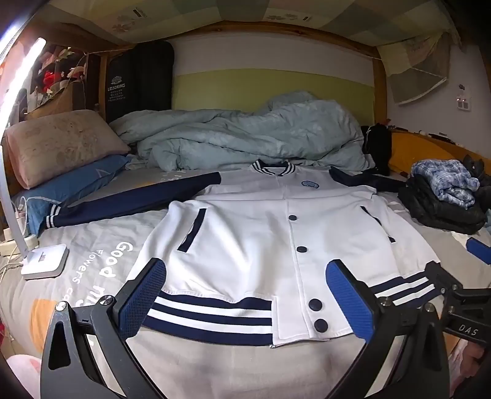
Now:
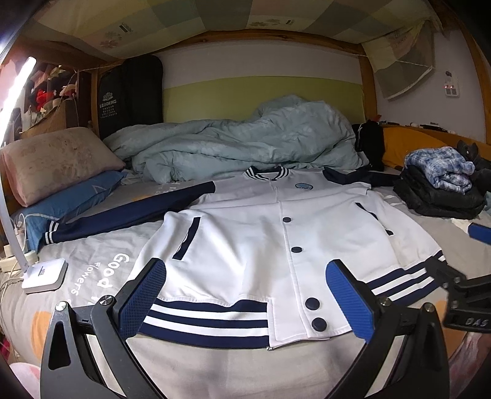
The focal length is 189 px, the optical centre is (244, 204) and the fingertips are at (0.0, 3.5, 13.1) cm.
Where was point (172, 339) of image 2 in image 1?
[176, 334]
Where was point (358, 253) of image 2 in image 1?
[361, 258]
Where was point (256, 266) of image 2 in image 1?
[262, 263]
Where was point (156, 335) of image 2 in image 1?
[160, 328]
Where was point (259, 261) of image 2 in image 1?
[265, 259]
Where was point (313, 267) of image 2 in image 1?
[317, 268]
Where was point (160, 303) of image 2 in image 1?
[164, 295]
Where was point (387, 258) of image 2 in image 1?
[388, 266]
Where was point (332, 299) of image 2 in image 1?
[333, 300]
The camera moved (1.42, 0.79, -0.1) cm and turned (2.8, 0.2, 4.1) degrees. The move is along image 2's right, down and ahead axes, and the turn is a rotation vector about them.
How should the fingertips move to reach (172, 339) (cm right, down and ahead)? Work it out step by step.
Same point in image 1: (176, 334)
Lens distortion: too large to triangulate
Depth ≈ 15.7 cm
Right of the camera ≈ -7.9 cm
Down from the camera ≈ 14.8 cm
From the fingertips = (right, down, depth) - fingertips = (-7.9, 14.8, 15.7) - (0.0, 3.5, 13.1) = (-7.9, 11.3, 2.6) cm
If I closed now, would that point be between the fingertips? no
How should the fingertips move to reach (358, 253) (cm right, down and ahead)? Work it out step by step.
Same point in image 1: (361, 258)
Lens distortion: too large to triangulate
Depth ≈ 24.8 cm
Right of the camera ≈ 17.7 cm
Down from the camera ≈ 7.6 cm
From the fingertips = (right, down, depth) - fingertips = (17.7, 7.6, 24.8) - (0.0, 3.5, 13.1) = (17.7, 4.1, 11.7) cm
If I closed now, would that point be between the fingertips? no
